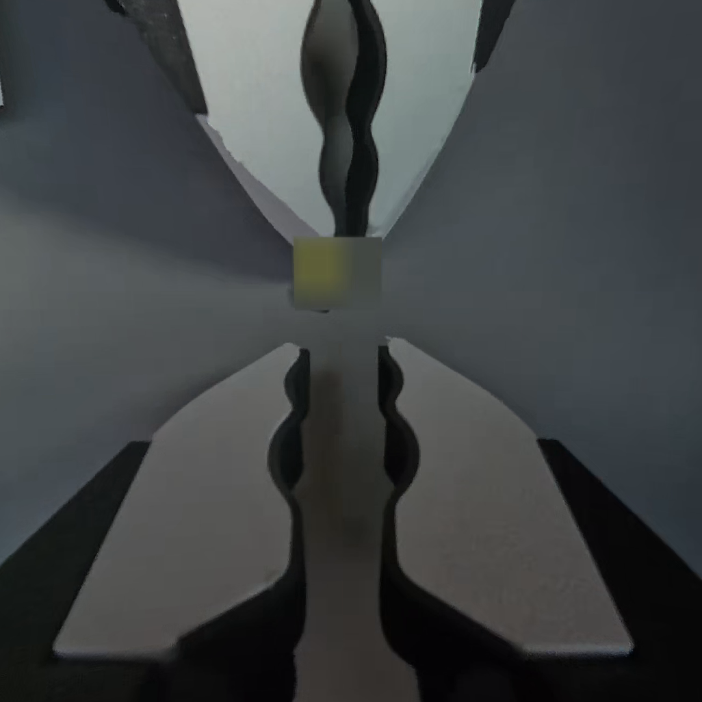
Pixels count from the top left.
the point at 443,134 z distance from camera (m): 0.136
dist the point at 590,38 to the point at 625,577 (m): 0.179
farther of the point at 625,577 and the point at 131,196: point at 131,196
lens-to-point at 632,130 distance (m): 0.180
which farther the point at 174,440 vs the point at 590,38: point at 590,38
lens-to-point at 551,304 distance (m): 0.170
